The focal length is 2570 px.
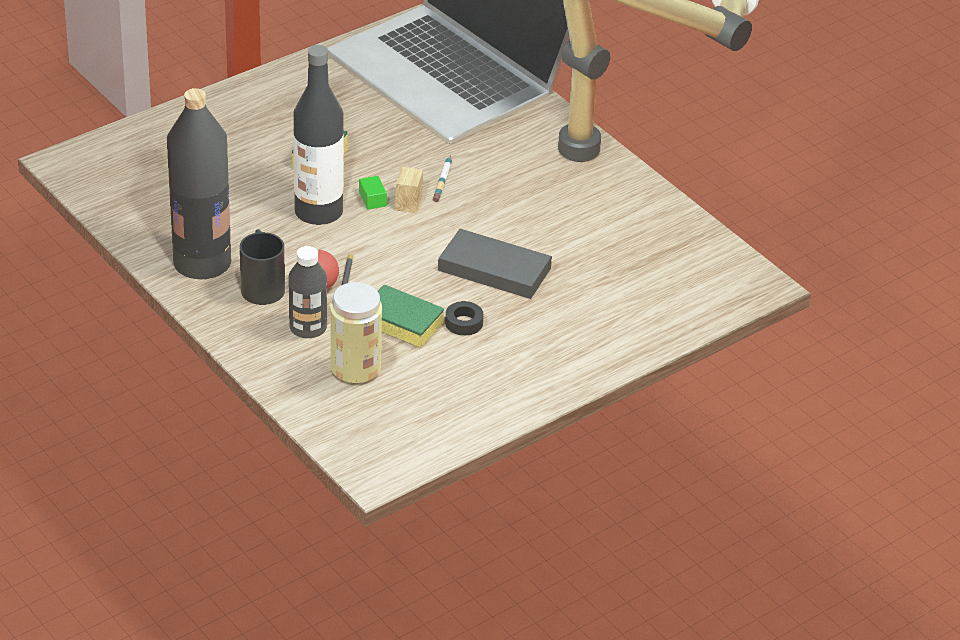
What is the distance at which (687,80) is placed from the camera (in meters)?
5.766

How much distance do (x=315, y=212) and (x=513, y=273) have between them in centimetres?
33.4

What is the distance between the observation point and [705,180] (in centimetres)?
548.9

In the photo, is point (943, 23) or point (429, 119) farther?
point (943, 23)

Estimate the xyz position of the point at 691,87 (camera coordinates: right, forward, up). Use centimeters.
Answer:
(47.3, 574.6, 52.0)

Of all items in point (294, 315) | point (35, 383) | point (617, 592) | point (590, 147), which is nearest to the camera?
point (294, 315)

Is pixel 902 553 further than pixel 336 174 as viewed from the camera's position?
Yes

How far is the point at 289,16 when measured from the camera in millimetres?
5900

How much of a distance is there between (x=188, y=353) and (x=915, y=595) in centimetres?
147.3

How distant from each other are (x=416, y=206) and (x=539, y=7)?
0.463 metres

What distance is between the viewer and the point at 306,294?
3.727m

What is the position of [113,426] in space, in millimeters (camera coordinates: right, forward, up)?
(-691, 4845, -201)

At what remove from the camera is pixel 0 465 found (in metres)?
4.755

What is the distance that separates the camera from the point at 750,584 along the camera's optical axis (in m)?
4.595

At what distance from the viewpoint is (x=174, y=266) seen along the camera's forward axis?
12.778 ft

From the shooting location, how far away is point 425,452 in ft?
11.839

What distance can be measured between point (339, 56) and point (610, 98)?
58.66 inches
